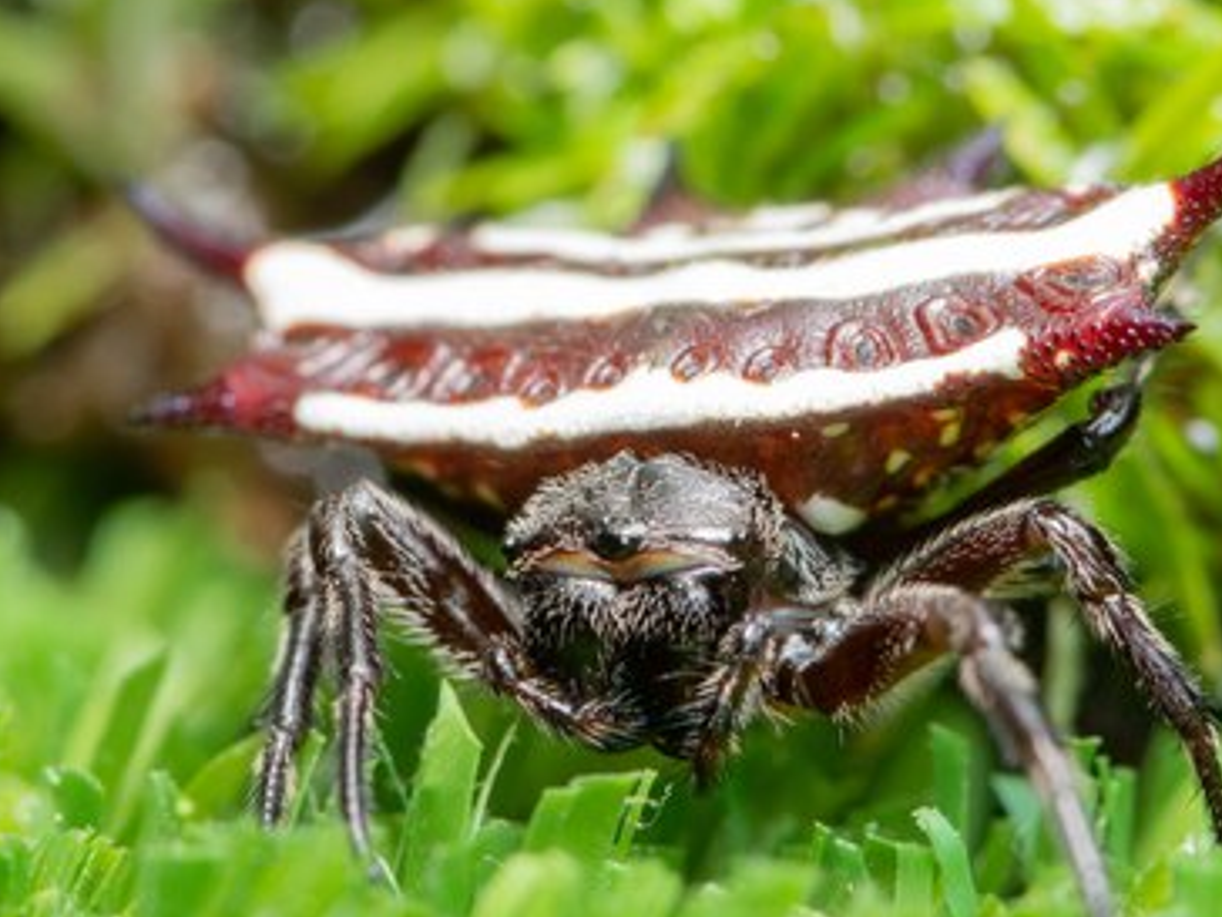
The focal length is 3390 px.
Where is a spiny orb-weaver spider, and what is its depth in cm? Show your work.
Location: (723, 458)
Edges: (149, 418), (1126, 428)
Span in the image = sqrt((1126 - 149)**2 + (428 - 418)**2) = 977 px
Real span ~ 1.1 cm
Depth = focal length * real span / span in the image = 3390 * 1.1 / 977 = 3.8 cm
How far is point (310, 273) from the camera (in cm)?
4.3
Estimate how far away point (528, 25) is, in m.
0.050
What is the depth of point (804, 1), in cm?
4.5
